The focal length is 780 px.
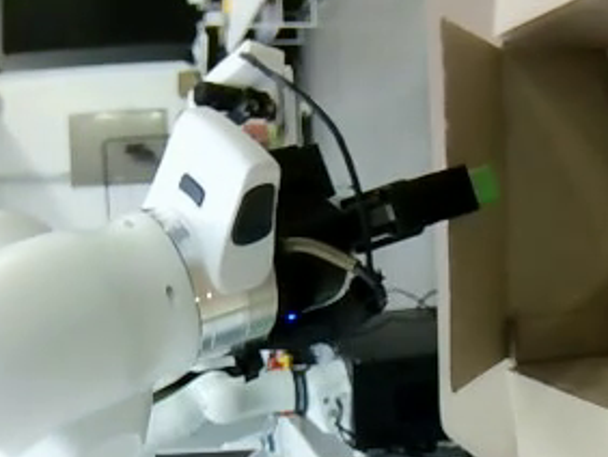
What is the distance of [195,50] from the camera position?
19.857 feet

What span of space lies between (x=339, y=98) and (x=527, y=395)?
166.41 inches

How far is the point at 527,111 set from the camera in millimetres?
581

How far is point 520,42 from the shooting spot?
568 mm

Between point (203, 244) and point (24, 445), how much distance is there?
5.12 inches

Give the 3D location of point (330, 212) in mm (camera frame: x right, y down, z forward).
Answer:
(15, -9, 441)

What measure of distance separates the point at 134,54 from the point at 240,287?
6.37 m

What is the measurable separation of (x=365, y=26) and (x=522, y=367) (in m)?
3.78

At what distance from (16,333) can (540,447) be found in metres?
0.38

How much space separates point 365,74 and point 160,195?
3.88 metres

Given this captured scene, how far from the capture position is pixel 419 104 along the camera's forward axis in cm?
341.6

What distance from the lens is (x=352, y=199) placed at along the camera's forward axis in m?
0.45

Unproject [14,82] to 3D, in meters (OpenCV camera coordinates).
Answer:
(-2.369, -1.256, 6.162)

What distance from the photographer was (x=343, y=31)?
4504 millimetres

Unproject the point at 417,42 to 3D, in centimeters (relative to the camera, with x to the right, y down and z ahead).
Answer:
(49.2, -83.3, 340.8)

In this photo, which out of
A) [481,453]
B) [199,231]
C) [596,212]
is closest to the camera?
[199,231]

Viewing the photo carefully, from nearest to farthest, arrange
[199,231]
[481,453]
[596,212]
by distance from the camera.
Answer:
1. [199,231]
2. [596,212]
3. [481,453]

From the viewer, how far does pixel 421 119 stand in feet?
11.20

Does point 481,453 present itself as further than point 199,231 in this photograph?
Yes

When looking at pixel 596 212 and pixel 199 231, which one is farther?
pixel 596 212

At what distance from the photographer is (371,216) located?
1.448 ft

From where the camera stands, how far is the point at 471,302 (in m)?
0.56
